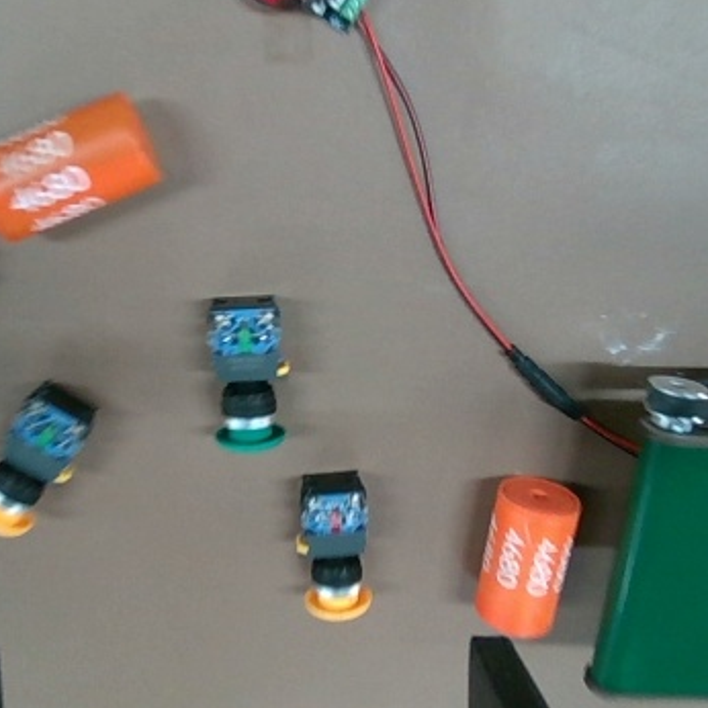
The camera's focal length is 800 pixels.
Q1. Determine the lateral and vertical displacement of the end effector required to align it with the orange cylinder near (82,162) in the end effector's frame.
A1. left by 83 millimetres and up by 132 millimetres

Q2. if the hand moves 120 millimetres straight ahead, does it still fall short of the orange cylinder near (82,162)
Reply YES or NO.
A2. YES

